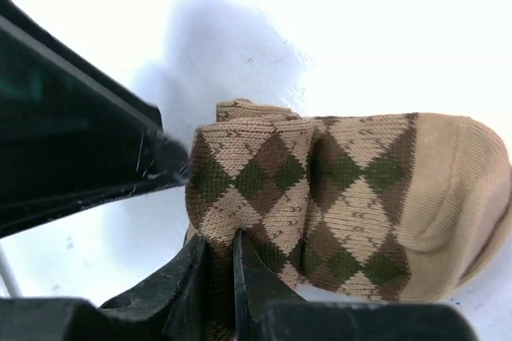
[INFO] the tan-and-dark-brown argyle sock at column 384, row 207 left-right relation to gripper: right
